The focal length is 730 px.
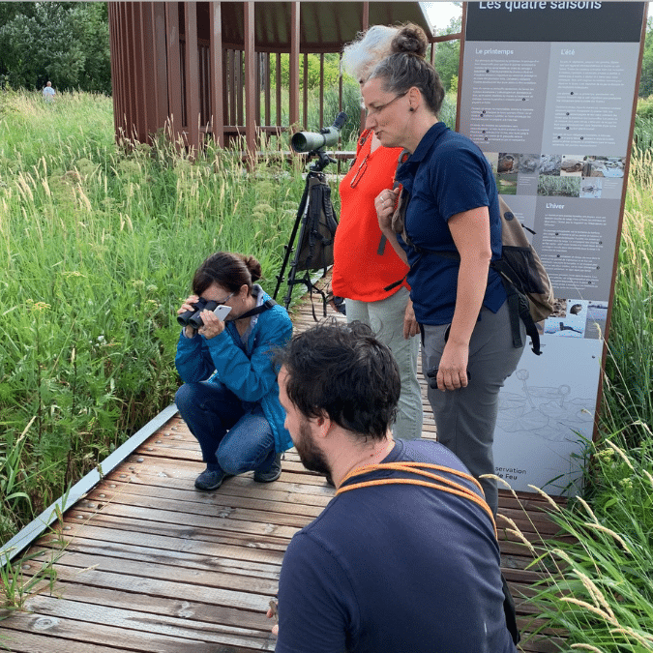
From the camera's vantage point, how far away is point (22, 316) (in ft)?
11.3

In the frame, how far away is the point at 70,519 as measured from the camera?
9.78ft

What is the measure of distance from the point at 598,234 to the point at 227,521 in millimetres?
1909

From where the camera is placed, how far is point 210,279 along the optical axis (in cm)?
302

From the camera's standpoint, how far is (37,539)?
2.81 metres

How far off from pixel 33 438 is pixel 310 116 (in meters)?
18.3

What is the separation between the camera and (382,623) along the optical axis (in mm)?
1236

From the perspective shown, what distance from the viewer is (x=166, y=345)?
4.02 m

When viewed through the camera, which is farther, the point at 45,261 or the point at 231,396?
the point at 45,261

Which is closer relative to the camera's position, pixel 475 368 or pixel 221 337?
pixel 475 368

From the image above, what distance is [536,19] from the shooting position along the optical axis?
2.80 metres

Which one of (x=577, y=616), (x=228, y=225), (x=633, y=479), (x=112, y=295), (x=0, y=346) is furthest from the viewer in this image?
(x=228, y=225)

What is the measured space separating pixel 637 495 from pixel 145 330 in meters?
2.58

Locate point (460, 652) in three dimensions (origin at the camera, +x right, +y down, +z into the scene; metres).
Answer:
(0.23, 0.56, 1.27)

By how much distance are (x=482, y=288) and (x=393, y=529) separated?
1031mm

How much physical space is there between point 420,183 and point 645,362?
164cm

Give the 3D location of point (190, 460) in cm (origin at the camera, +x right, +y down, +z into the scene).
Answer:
(-66, 65, 357)

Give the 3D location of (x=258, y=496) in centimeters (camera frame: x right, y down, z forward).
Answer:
(-30, 75, 323)

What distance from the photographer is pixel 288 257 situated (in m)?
5.91

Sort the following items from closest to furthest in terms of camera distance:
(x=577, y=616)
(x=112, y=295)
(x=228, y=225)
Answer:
(x=577, y=616) → (x=112, y=295) → (x=228, y=225)

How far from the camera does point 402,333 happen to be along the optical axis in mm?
2902

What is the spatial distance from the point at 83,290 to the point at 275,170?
3.62m

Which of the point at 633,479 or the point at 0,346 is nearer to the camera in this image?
the point at 633,479
